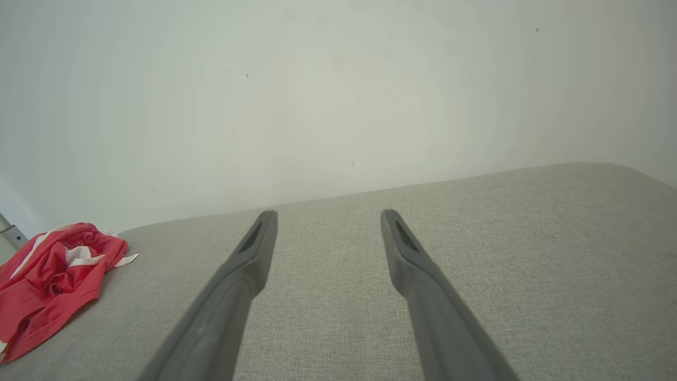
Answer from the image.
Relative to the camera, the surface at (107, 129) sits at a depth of 639 mm.
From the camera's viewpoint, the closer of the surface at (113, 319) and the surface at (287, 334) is the surface at (287, 334).
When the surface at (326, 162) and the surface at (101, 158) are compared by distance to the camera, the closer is the surface at (326, 162).
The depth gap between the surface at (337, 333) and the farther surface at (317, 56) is 277 mm.
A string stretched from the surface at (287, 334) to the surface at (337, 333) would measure 45 mm.
